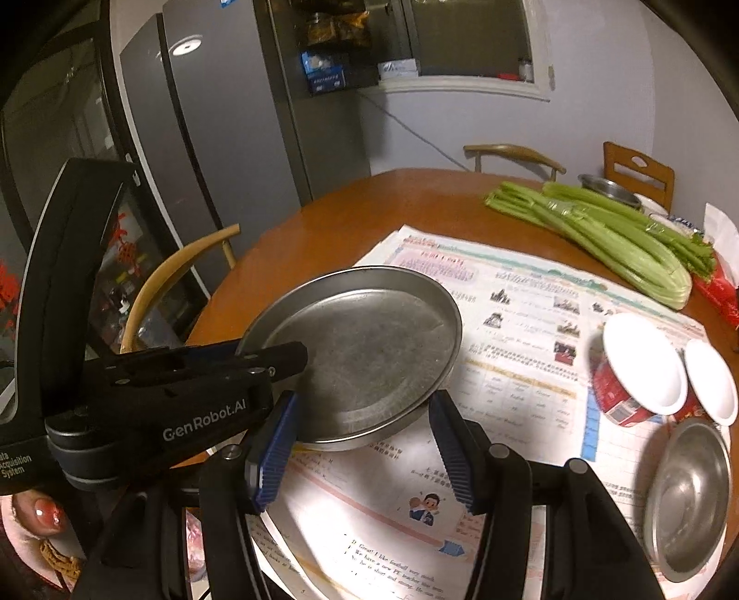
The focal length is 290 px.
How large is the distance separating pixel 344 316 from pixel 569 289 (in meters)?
0.28

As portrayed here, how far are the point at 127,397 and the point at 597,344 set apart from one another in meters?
0.35

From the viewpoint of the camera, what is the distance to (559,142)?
2.913 feet

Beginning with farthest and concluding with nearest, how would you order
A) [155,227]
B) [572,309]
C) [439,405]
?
1. [155,227]
2. [572,309]
3. [439,405]

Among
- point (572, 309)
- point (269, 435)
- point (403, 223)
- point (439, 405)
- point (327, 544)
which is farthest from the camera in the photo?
point (403, 223)

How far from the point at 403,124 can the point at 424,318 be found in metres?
1.36

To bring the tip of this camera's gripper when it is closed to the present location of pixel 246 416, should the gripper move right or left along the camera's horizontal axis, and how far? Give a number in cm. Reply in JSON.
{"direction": "left", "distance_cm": 4.3}

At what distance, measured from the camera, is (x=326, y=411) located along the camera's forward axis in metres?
0.14

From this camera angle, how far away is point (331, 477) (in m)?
0.19

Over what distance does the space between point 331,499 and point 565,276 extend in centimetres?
36.3

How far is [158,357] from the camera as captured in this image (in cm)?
13.1

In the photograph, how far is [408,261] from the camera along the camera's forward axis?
1.197ft

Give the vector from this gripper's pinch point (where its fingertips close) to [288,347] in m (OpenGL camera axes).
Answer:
(-0.045, 0.022, -0.027)

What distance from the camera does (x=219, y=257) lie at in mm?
1315

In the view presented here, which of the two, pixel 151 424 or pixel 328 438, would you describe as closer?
pixel 151 424

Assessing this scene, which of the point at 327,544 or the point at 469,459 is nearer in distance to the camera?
the point at 469,459

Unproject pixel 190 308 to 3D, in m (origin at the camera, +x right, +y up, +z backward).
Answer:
(-1.187, 0.093, -1.641)

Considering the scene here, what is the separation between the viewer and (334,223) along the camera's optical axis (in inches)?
19.01

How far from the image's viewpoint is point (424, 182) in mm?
592

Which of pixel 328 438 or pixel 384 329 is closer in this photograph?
pixel 328 438

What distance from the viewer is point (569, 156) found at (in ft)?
2.98

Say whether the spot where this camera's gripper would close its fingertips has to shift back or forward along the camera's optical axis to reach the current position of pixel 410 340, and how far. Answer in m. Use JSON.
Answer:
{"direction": "forward", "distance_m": 0.040}

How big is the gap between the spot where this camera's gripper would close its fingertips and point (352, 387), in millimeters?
27

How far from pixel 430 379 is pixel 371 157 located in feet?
4.80

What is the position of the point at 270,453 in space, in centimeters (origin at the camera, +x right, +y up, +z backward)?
(-2.9, -3.9, -7.5)

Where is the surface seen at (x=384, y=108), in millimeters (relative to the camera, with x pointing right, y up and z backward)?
(87, 1040, -1086)

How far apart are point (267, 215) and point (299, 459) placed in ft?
3.22
